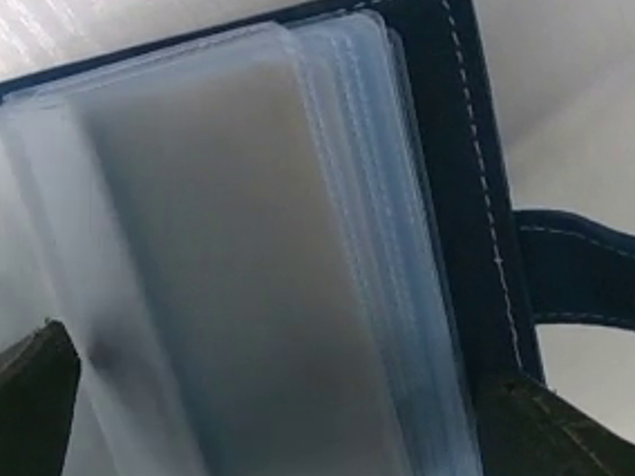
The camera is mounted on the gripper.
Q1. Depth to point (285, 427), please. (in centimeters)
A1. 15.9 cm.

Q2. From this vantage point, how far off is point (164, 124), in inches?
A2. 5.7 in.

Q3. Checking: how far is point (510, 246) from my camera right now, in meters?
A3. 0.141 m.

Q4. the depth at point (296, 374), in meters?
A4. 0.153 m.

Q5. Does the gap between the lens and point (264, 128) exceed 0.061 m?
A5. Yes.

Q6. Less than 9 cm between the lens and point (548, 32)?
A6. No.

